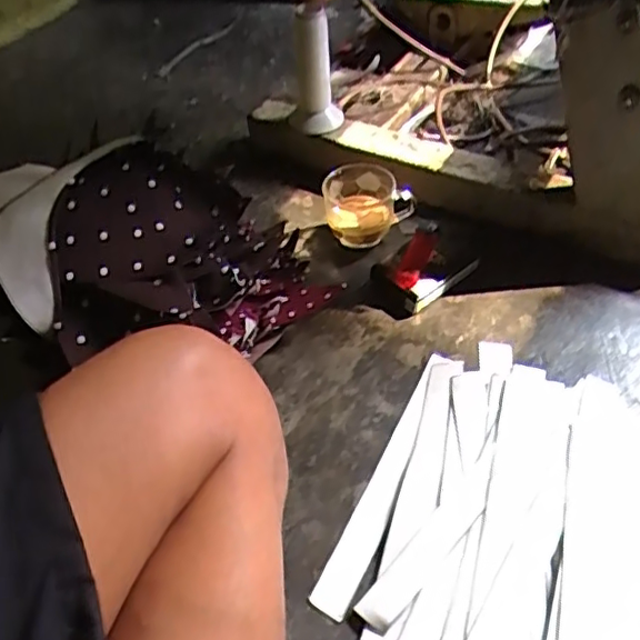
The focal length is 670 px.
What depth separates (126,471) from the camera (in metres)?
0.351

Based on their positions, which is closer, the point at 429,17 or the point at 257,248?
the point at 257,248

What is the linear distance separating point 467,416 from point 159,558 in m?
0.279

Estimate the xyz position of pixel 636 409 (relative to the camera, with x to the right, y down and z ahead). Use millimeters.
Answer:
(258, 73, 551)

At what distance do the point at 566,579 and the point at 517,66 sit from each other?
729 millimetres

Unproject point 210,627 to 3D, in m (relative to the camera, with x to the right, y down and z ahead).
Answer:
(-0.054, 0.153, 0.329)

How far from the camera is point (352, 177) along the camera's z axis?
0.712 metres

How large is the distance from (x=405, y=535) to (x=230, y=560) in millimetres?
168

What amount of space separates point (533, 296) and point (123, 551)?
0.455 metres

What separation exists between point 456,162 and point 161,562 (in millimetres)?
537

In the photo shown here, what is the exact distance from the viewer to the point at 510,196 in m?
0.677

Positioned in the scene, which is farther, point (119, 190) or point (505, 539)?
point (119, 190)

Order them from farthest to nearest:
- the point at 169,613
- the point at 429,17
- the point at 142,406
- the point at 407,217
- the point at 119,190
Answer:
1. the point at 429,17
2. the point at 407,217
3. the point at 119,190
4. the point at 142,406
5. the point at 169,613

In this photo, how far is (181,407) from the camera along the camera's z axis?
383mm

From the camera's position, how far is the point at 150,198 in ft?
1.832

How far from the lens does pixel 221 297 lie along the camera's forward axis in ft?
1.708

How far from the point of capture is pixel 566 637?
1.386 feet

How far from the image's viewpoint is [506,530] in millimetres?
465

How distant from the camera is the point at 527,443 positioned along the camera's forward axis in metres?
0.511

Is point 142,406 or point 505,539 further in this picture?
point 505,539

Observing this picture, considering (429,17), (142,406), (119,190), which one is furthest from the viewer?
(429,17)

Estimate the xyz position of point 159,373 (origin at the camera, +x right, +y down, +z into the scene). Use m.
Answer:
(-0.095, 0.032, 0.393)

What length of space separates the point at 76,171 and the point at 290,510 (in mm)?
319
